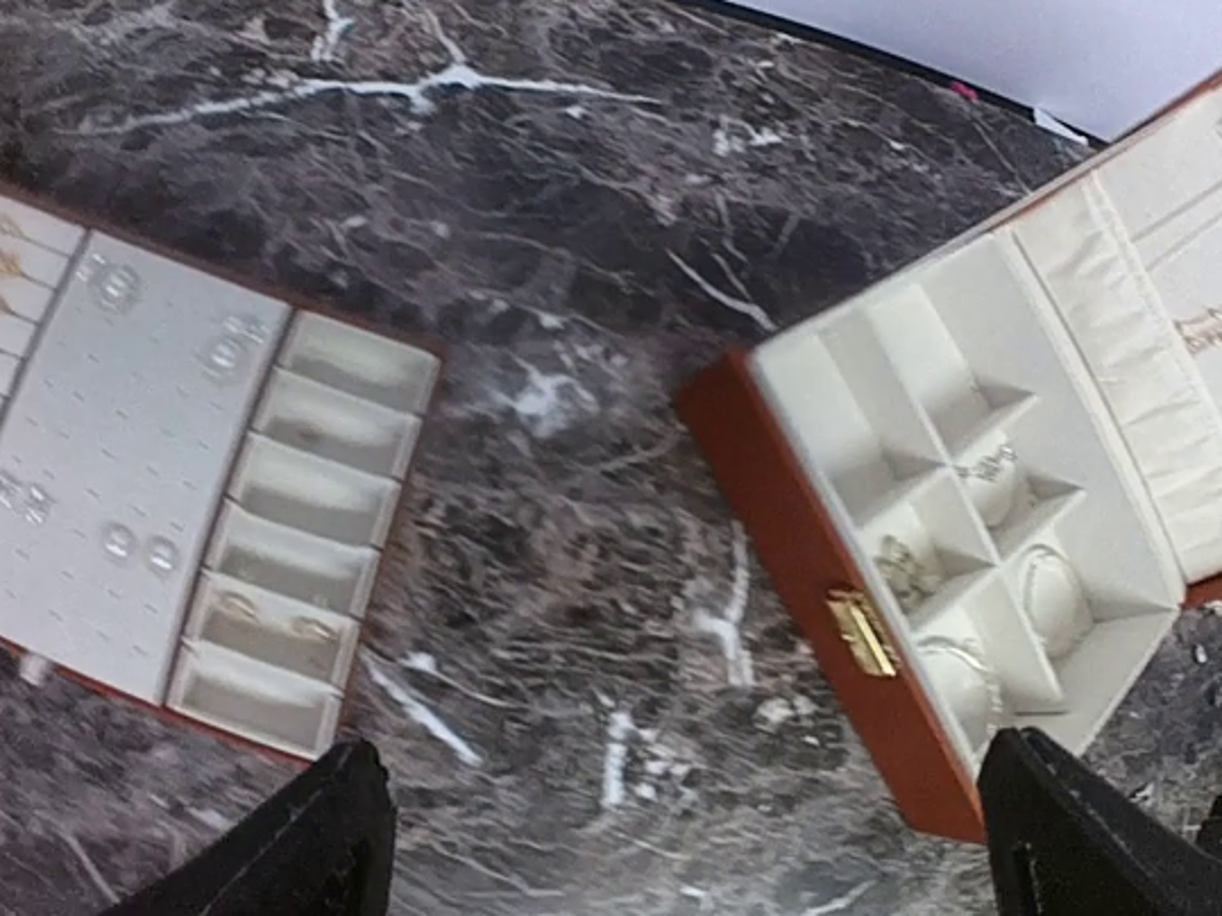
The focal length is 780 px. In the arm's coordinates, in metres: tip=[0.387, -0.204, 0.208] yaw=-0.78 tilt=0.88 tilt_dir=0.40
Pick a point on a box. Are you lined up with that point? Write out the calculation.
Box: pixel (1127, 406)
Spot straight below the gripper: (466, 709)
Gap right in the image ≈ 0.300 m
Gap up in the image ≈ 0.126 m
Image right, in the arm's axes = (cos(yaw), sin(yaw)) = (cos(-0.78), sin(-0.78)) = (0.711, -0.703)
Image up, in the arm's axes = (-sin(yaw), cos(yaw)) = (0.703, 0.711)
Move = gap right · image right + gap up · image up = 0.300 · (0.711, -0.703) + 0.126 · (0.703, 0.711) = (0.302, -0.121) m
New position = tip + move = (0.387, -0.204) + (0.302, -0.121) = (0.689, -0.325) m
Length of the move = √(0.302² + (-0.121)²) = 0.325 m
Lined up (within 0.02 m)? 0.325 ≥ 0.02, so no
